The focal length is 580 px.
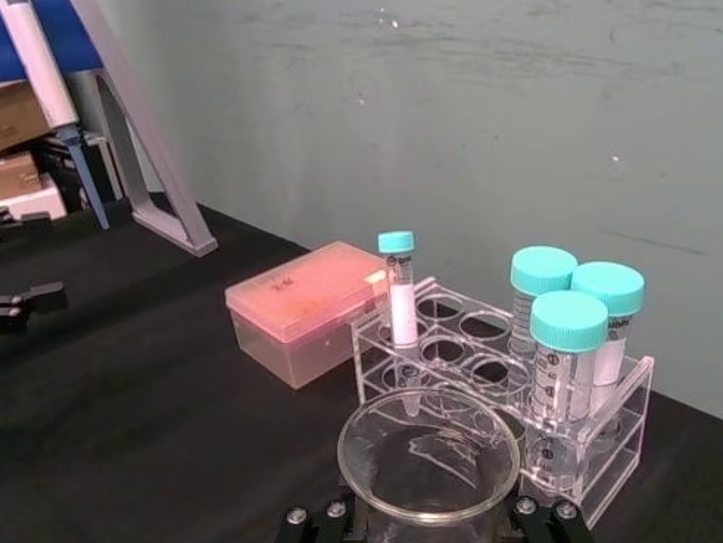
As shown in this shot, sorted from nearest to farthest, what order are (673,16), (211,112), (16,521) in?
1. (16,521)
2. (673,16)
3. (211,112)

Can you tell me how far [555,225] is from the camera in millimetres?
725

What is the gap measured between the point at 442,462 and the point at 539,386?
0.472ft

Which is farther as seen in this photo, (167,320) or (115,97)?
(115,97)

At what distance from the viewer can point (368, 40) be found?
2.732 ft

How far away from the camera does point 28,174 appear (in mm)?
1744

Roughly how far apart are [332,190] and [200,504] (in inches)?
29.72

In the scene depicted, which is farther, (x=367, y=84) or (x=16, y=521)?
(x=367, y=84)

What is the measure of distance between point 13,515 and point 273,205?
0.91 m

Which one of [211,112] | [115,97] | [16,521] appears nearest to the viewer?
[16,521]

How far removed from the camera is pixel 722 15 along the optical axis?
19.83 inches

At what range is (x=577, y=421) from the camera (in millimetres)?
276

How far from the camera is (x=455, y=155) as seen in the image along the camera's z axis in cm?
80.0

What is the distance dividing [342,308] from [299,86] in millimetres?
671

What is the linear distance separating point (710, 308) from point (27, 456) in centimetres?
65.4

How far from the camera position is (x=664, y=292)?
25.75 inches

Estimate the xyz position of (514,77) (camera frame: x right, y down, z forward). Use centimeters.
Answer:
(18.4, -23.4, 68.3)

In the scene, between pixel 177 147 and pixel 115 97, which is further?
pixel 177 147

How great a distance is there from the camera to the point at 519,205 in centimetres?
75.5

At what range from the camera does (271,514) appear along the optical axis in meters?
0.34

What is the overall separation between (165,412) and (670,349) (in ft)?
1.87

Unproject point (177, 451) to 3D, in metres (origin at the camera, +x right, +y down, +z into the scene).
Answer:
(-0.120, 0.118, 0.387)

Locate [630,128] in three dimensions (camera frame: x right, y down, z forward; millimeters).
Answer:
(290, -154, 607)
